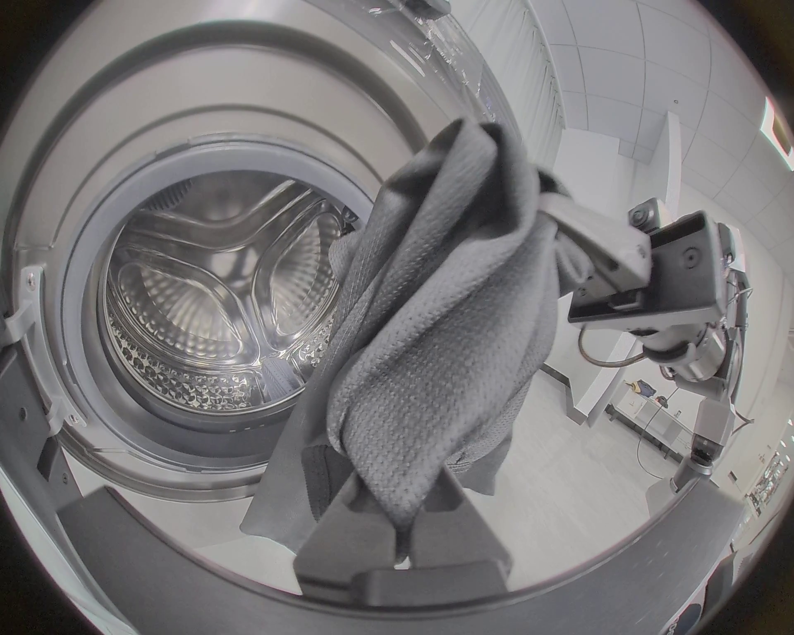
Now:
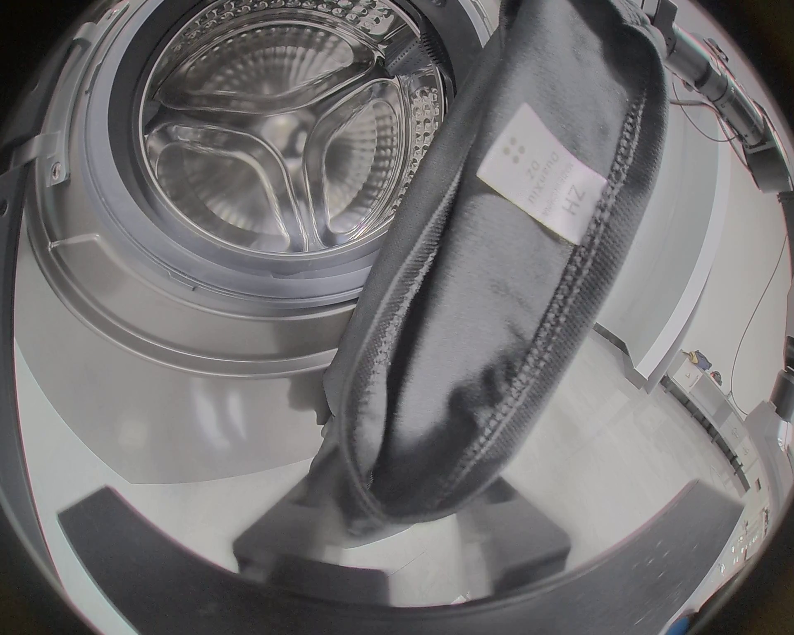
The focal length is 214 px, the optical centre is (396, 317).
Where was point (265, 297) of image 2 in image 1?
[241, 465]
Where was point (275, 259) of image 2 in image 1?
[238, 418]
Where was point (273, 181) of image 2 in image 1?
[225, 303]
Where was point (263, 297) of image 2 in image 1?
[239, 465]
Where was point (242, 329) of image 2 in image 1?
[228, 479]
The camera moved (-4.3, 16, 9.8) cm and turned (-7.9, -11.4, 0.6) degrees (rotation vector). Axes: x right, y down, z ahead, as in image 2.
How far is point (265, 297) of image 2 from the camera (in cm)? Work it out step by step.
Match in image 1: (241, 465)
Lens distortion: too large to triangulate
Estimated depth ~ 13.9 cm
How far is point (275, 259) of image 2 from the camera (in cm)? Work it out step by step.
Match in image 1: (238, 418)
Lens distortion: too large to triangulate
Estimated depth ~ 18.8 cm
